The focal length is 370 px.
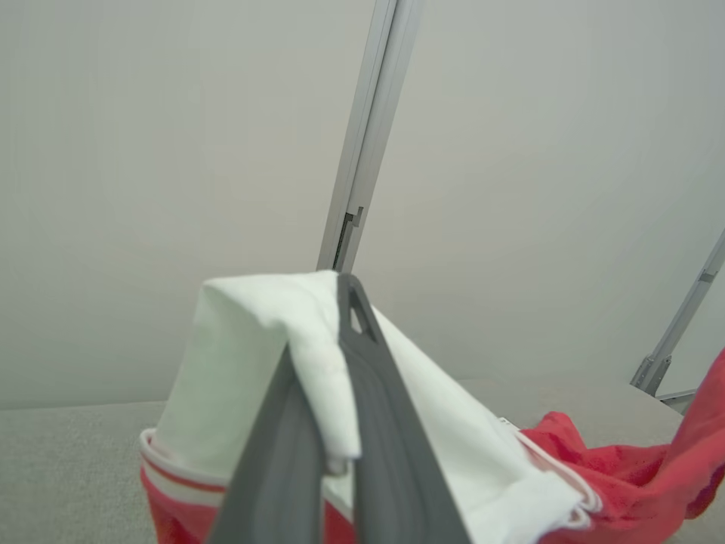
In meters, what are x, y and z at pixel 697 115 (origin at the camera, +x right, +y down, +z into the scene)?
(0.712, -0.332, 0.778)

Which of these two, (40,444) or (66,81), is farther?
(66,81)

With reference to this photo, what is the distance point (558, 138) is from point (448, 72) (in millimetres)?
261

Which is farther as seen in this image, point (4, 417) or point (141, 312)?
point (141, 312)

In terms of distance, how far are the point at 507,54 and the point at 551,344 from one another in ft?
2.16

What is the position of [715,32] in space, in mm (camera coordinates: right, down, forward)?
(677, -458, 683)

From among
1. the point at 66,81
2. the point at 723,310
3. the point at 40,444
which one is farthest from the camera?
the point at 723,310

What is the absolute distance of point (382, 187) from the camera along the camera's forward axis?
0.58m

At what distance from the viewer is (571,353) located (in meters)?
0.95

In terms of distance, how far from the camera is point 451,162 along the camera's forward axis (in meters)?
0.61

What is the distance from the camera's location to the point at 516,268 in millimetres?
762

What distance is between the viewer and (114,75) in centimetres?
39.7

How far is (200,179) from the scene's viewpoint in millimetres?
477

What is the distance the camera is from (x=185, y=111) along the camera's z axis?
43.9cm

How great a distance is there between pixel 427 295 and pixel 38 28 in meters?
0.66

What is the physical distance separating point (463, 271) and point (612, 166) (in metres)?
0.37

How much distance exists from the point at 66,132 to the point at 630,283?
3.767 feet

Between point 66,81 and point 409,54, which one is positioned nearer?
point 66,81

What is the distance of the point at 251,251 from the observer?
0.54 meters

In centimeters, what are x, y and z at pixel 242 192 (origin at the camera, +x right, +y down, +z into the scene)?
(-16.7, -11.1, 50.4)

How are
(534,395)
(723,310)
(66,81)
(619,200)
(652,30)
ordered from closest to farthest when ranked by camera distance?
1. (66,81)
2. (534,395)
3. (652,30)
4. (619,200)
5. (723,310)

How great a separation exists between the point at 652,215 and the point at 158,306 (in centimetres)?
102.8

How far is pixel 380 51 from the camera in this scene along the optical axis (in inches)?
19.73
